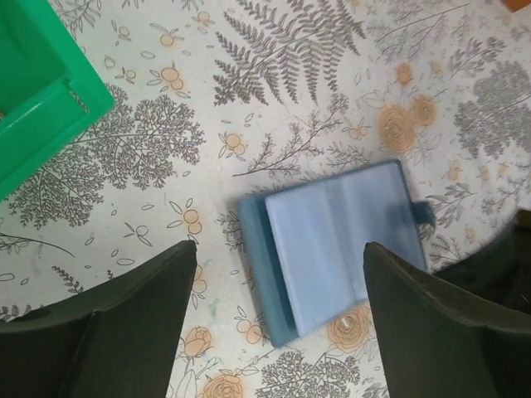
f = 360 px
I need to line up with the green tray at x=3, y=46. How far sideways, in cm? 15.0cm to the left
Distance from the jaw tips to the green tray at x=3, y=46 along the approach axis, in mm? ~105mm
